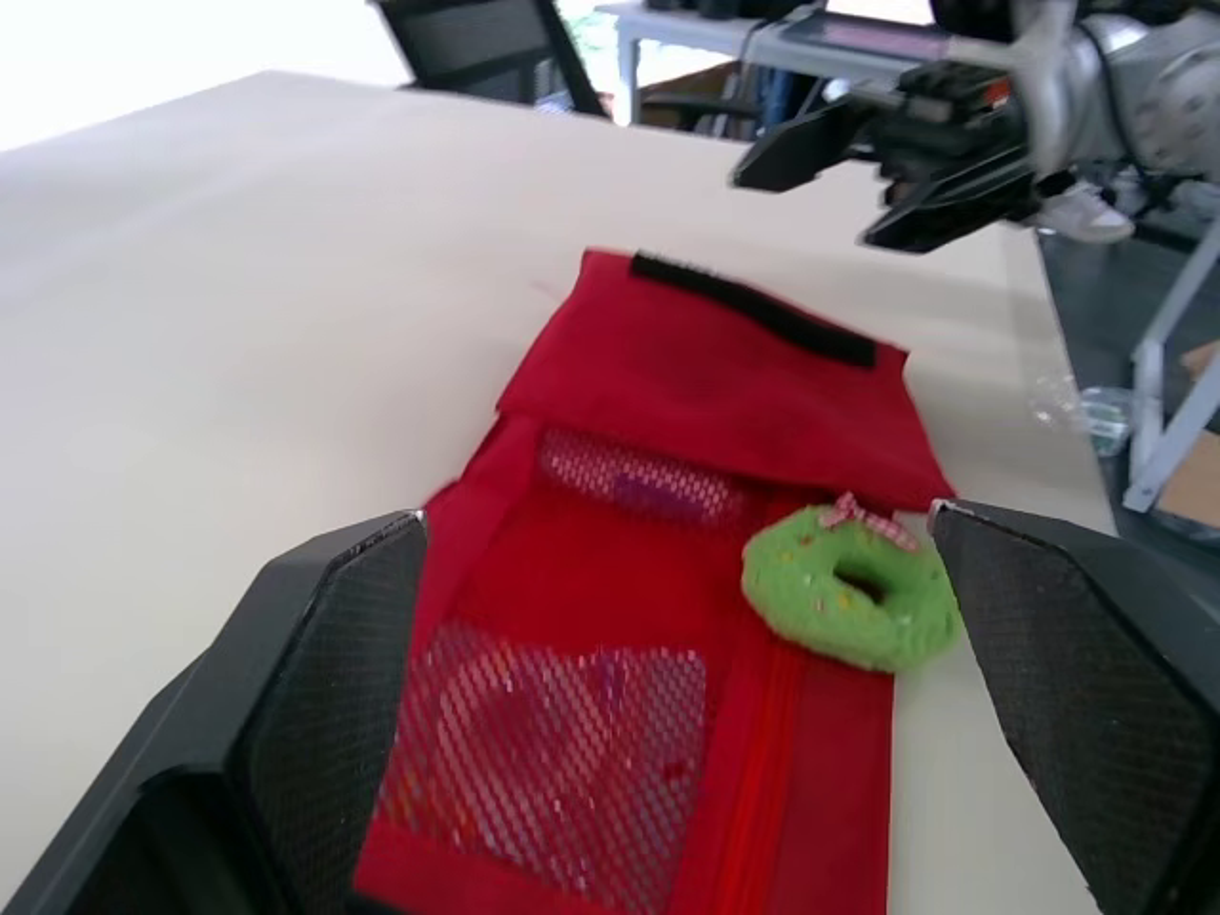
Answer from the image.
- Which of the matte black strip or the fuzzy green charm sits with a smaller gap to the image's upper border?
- the matte black strip
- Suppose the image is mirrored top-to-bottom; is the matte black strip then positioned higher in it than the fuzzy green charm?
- no
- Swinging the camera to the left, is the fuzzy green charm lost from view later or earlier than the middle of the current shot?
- earlier
